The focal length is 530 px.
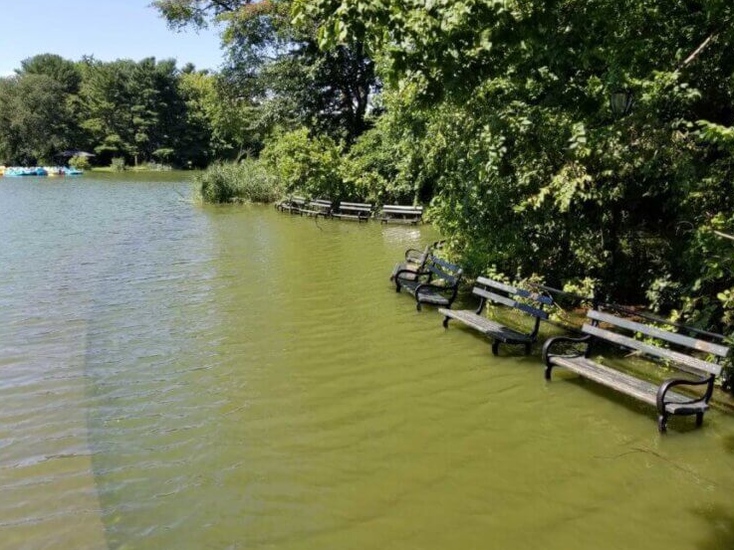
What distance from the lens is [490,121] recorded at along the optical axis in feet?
23.9

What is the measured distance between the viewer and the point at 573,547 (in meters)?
3.73

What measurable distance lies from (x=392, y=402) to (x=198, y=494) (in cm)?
233

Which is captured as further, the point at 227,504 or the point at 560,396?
the point at 560,396

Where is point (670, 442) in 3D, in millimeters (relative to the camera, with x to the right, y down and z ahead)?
(2900, 1598, 5081)

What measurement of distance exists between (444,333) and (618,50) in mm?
4454

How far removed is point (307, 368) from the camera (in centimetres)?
694

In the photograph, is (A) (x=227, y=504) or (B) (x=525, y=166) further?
(B) (x=525, y=166)

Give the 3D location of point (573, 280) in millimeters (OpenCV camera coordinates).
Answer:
(3433, 101, 8868)

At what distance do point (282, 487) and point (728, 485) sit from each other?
371 cm

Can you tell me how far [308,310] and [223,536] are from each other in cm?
578

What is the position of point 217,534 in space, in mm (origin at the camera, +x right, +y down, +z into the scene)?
(-1107, 1927, 3923)

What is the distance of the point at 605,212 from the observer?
28.0ft

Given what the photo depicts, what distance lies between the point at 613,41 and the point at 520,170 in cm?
224

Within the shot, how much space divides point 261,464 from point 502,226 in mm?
5696

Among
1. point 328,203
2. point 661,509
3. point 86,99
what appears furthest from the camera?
point 86,99

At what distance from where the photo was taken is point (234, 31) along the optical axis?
99.9 ft

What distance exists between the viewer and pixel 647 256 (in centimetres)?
881

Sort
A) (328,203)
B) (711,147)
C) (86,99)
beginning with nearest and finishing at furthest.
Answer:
(711,147), (328,203), (86,99)

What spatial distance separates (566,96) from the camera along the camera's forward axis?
22.2ft

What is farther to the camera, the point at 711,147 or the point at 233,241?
the point at 233,241

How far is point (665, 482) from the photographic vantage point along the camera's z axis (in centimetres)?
446

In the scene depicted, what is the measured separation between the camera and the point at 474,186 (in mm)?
8484
